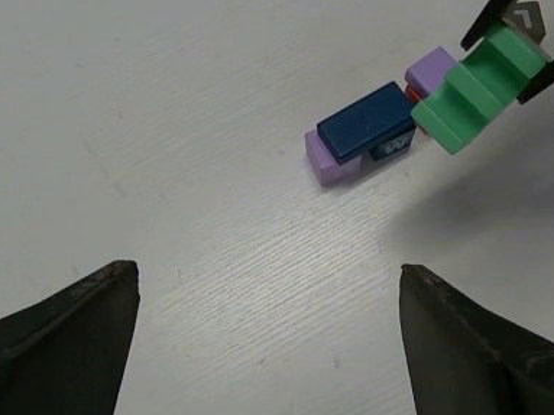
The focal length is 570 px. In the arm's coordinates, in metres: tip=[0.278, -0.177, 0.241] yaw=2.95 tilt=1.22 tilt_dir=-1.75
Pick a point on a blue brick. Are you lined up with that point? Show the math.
Blue brick: at (375, 119)
Where the gripper would land if lowered straight down: (293, 354)
Offset right in the image ≈ 0.055 m
Offset up in the image ≈ 0.143 m
Image right, in the arm's axes = (cos(yaw), sin(yaw)) = (cos(2.95), sin(2.95)) = (-0.982, 0.190)
Image up, in the arm's axes = (-sin(yaw), cos(yaw)) = (-0.190, -0.982)
Move = offset right · image right + offset up · image up = 0.055 · (-0.982, 0.190) + 0.143 · (-0.190, -0.982) = (-0.081, -0.130) m
Goal = tip + move = (0.278, -0.177) + (-0.081, -0.130) = (0.197, -0.307) m
Distance to move = √((-0.081)² + (-0.130)²) = 0.153 m
Lined up (within 0.02 m)? 0.153 ≥ 0.02, so no
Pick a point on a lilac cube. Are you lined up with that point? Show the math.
Lilac cube: at (430, 73)
Where the gripper would land if lowered straight down: (293, 354)
Offset right in the image ≈ 0.091 m
Offset up in the image ≈ 0.175 m
Image right, in the arm's axes = (cos(yaw), sin(yaw)) = (cos(2.95), sin(2.95)) = (-0.982, 0.190)
Image up, in the arm's axes = (-sin(yaw), cos(yaw)) = (-0.190, -0.982)
Move = offset right · image right + offset up · image up = 0.091 · (-0.982, 0.190) + 0.175 · (-0.190, -0.982) = (-0.123, -0.155) m
Goal = tip + move = (0.278, -0.177) + (-0.123, -0.155) = (0.155, -0.332) m
Distance to move = √((-0.123)² + (-0.155)²) = 0.198 m
Lined up (within 0.02 m)? 0.198 ≥ 0.02, so no
